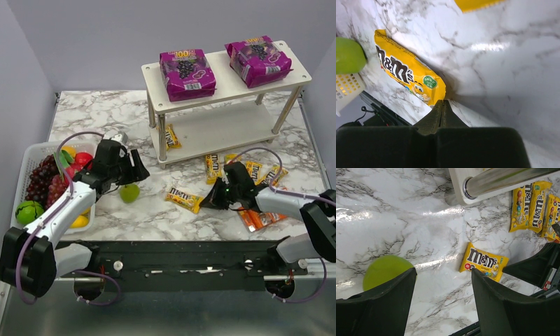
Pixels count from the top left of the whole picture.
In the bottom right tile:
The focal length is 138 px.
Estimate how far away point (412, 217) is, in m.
0.226
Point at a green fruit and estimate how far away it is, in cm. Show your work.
Pixel: (383, 269)
Edges: (363, 279), (404, 259)
Apparent size = √((404 − 363)² + (279 − 259)²) = 46 px
Physical size ≈ 5.8 cm
Depth = focal length × physical size ÷ apparent size = 138 × 5.8 ÷ 46 = 17.4 cm
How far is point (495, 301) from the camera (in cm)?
7.3
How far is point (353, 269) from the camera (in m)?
0.198
